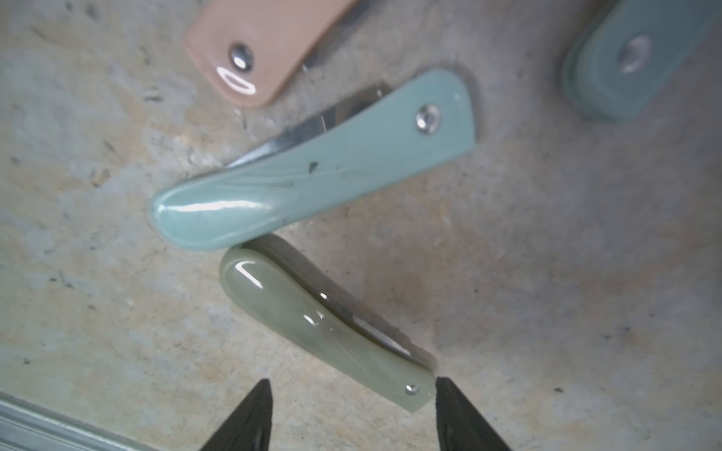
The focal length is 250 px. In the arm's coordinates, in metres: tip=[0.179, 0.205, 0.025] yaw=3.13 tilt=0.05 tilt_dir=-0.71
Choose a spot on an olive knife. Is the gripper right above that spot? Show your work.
Olive knife: pixel (324, 331)
Spot straight below the gripper: (358, 366)
Gap right in the image ≈ -0.013 m
Gap up in the image ≈ 0.017 m
Image right, in the arm's axes = (cos(yaw), sin(yaw)) = (cos(3.13), sin(3.13)) = (-1.000, 0.012)
Image up, in the arm's axes = (-sin(yaw), cos(yaw)) = (-0.012, -1.000)
Move = gap right × image right + gap up × image up = -0.013 × (-1.000, 0.012) + 0.017 × (-0.012, -1.000) = (0.013, -0.017) m
New position = tip + move = (0.179, 0.205) + (0.013, -0.017) = (0.192, 0.188) m
Length of the move = √(0.013² + (-0.017)²) = 0.021 m
Lined up (within 0.02 m)? 0.021 ≥ 0.02, so no
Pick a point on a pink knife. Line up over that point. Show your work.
Pink knife: pixel (257, 46)
Spot straight below the gripper: (358, 366)
Gap right in the image ≈ -0.024 m
Gap up in the image ≈ 0.099 m
Image right, in the arm's axes = (cos(yaw), sin(yaw)) = (cos(3.13), sin(3.13)) = (-1.000, 0.012)
Image up, in the arm's axes = (-sin(yaw), cos(yaw)) = (-0.012, -1.000)
Move = gap right × image right + gap up × image up = -0.024 × (-1.000, 0.012) + 0.099 × (-0.012, -1.000) = (0.023, -0.099) m
New position = tip + move = (0.179, 0.205) + (0.023, -0.099) = (0.202, 0.106) m
Length of the move = √(0.023² + (-0.099)²) = 0.102 m
Lined up to begin with (within 0.02 m)? 0.102 ≥ 0.02, so no
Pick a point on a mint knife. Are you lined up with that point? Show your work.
Mint knife: pixel (313, 183)
Spot straight below the gripper: (358, 366)
Gap right in the image ≈ -0.013 m
Gap up in the image ≈ 0.069 m
Image right, in the arm's axes = (cos(yaw), sin(yaw)) = (cos(3.13), sin(3.13)) = (-1.000, 0.012)
Image up, in the arm's axes = (-sin(yaw), cos(yaw)) = (-0.012, -1.000)
Move = gap right × image right + gap up × image up = -0.013 × (-1.000, 0.012) + 0.069 × (-0.012, -1.000) = (0.012, -0.069) m
New position = tip + move = (0.179, 0.205) + (0.012, -0.069) = (0.191, 0.136) m
Length of the move = √(0.012² + (-0.069)²) = 0.070 m
Lined up (within 0.02 m)? 0.070 ≥ 0.02, so no
